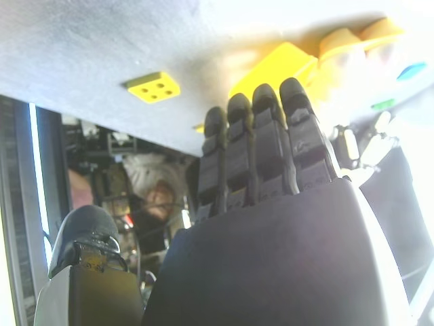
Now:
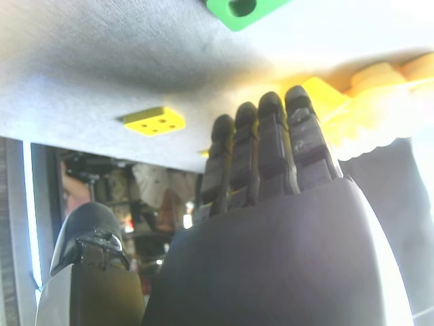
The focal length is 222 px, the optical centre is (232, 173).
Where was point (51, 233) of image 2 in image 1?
[59, 207]
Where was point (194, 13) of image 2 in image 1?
out of view
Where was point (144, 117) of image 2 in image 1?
[145, 81]
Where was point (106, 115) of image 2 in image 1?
[112, 80]
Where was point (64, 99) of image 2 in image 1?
[80, 62]
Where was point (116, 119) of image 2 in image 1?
[121, 84]
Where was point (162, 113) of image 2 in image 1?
[160, 77]
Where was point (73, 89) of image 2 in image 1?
[89, 51]
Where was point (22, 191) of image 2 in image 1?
[32, 168]
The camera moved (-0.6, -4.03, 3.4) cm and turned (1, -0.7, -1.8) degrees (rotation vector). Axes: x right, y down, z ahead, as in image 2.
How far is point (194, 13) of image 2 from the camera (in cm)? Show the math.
Match in image 1: out of view, so can't triangulate
Depth: about 9.6 cm
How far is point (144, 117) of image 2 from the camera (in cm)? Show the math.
Match in image 1: (145, 81)
Lens distortion: small
Corrected for the turn = (145, 81) rotated by (-1, 0.7, 1.8) degrees = (152, 83)
Parallax in y = 83 - 117 = -34 px
Pixels from centre = 83 - 173 = -90 px
Depth = (focal length * move down - pixels from centre * move ahead) / parallax = (222 * (-4.03) - (-90) * 3.4) / (-34) = (-894.66 - (-306)) / (-34) = -588.66 / (-34) = 17.3 cm
